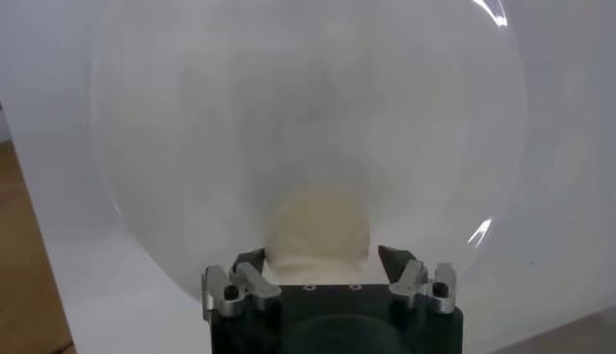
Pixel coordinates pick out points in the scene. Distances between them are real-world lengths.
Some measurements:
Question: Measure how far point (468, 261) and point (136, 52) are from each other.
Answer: Approximately 30.7 cm.

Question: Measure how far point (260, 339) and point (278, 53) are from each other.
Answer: Approximately 18.1 cm.

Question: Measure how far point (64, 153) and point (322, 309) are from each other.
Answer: Approximately 19.3 cm.

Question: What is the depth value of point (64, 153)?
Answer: Approximately 20.4 cm.

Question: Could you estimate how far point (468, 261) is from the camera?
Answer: Approximately 28.3 cm.

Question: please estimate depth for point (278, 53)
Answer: Approximately 22.2 cm.

